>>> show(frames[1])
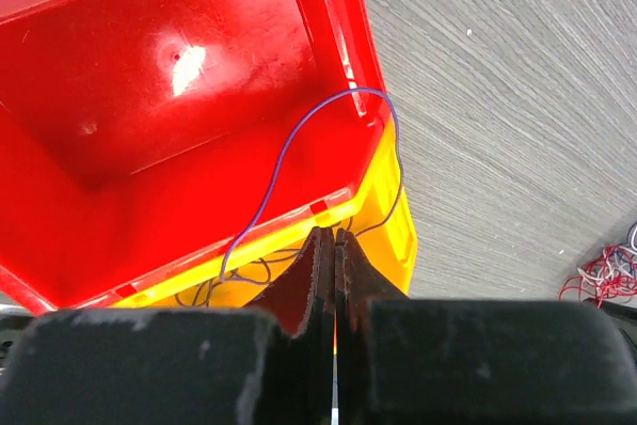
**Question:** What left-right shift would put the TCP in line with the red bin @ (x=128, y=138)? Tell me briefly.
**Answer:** About 106 millimeters to the left, I think.

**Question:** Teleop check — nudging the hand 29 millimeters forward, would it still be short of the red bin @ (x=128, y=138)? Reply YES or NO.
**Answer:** YES

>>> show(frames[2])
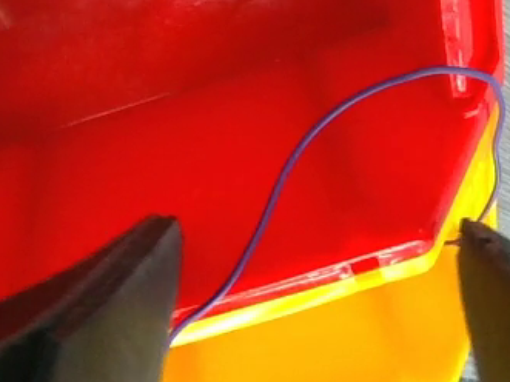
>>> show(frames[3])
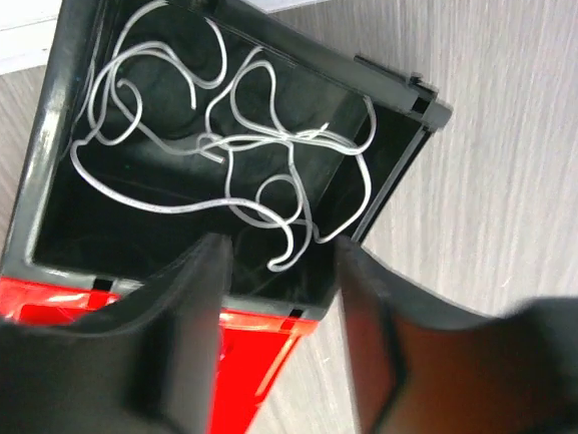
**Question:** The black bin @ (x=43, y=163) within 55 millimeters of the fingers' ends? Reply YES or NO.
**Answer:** NO

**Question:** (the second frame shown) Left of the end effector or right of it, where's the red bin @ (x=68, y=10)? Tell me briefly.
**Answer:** Left, judging by the image.

